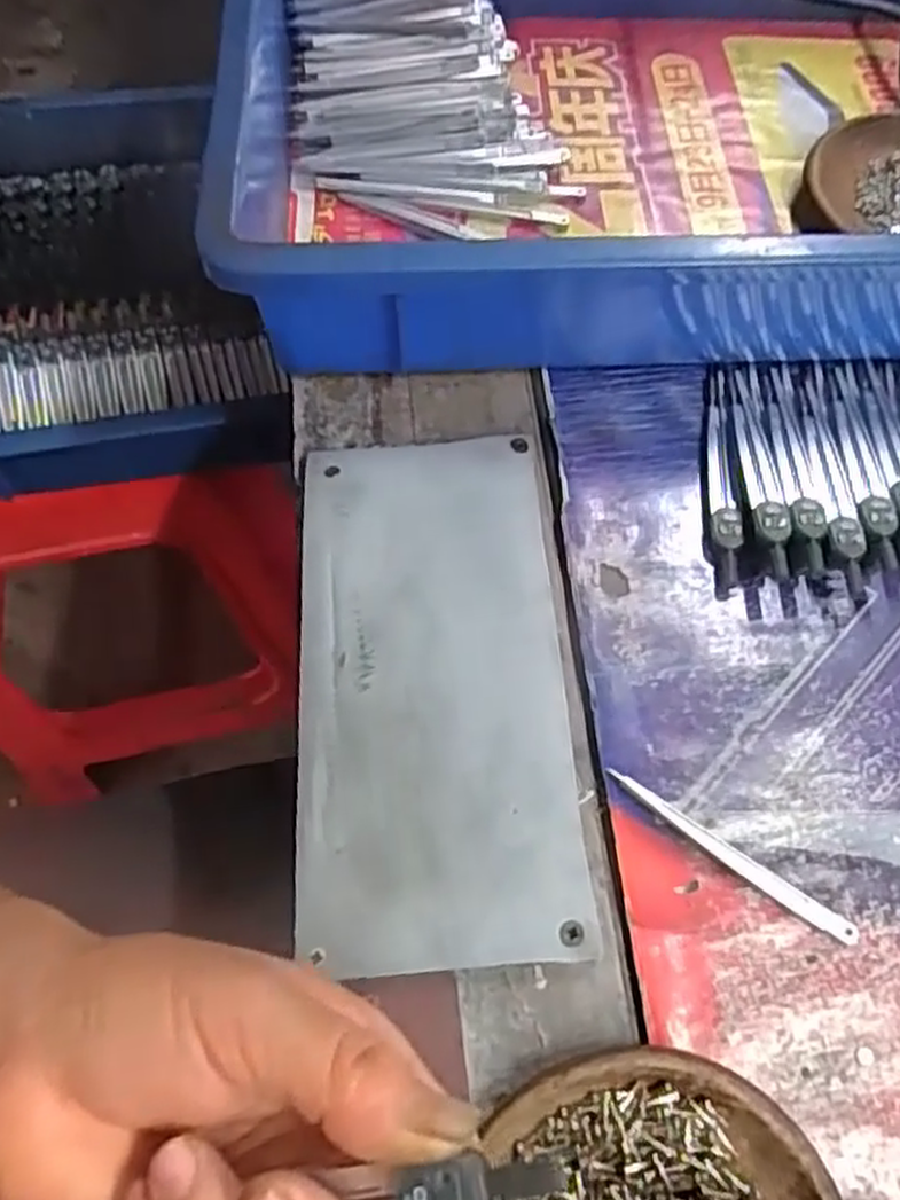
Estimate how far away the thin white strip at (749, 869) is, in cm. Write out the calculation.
Edge pixels: (607, 774), (858, 941)
Actual size ≈ 10.3 cm
Size in the image = √((858 − 607)² + (941 − 774)²) = 301 px
Focal length ≈ 880 px
Depth = focal length × actual size / size in the image = 880 × 10.3 / 301 = 30.1 cm
